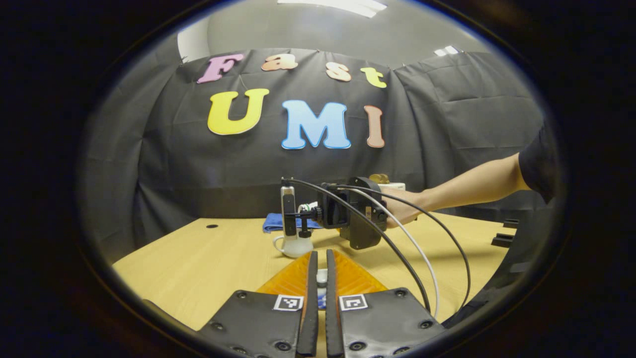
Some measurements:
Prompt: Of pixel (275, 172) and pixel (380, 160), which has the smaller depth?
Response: pixel (275, 172)

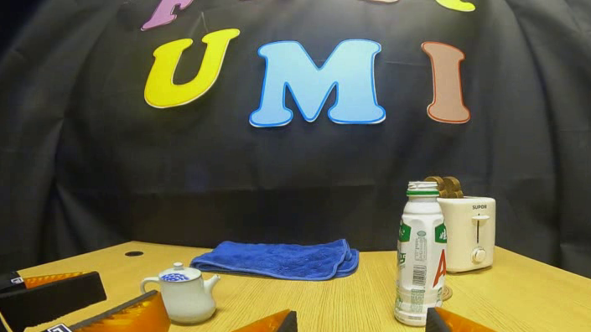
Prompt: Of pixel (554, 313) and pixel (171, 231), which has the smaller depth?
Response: pixel (554, 313)

